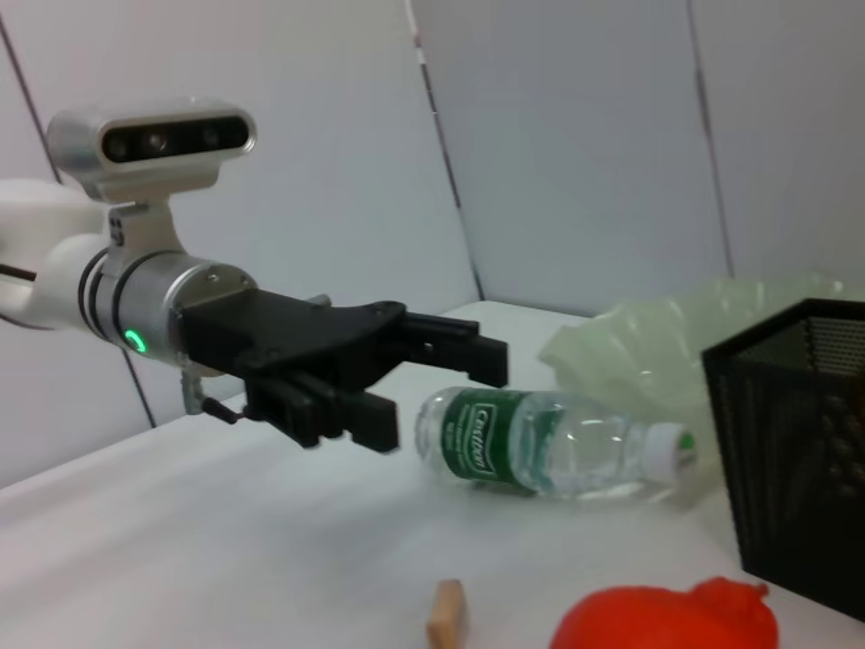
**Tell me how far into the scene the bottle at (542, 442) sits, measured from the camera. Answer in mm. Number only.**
464

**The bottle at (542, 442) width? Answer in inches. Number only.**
2.3

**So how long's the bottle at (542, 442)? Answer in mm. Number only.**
175

